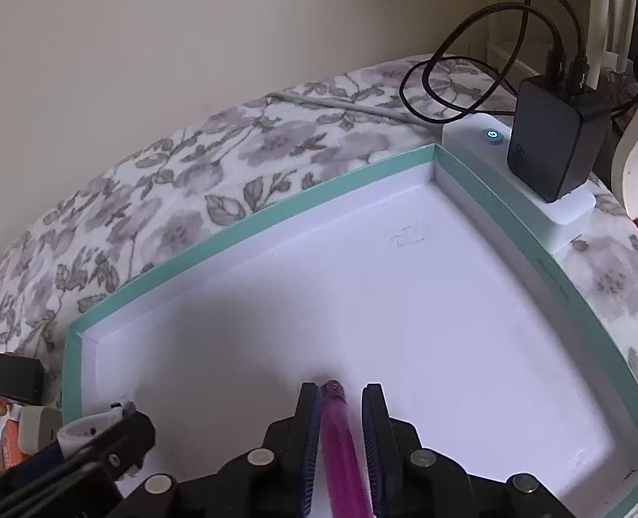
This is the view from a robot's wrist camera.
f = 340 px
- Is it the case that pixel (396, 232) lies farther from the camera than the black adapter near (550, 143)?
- Yes
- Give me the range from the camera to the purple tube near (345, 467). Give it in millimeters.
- 115 millimeters
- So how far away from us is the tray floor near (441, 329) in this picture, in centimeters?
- 15.9 centimeters
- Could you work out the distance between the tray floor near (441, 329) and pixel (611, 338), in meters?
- 0.087 meters
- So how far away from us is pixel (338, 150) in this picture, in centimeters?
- 26.5 centimeters
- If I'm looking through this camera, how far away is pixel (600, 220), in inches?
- 6.8 inches
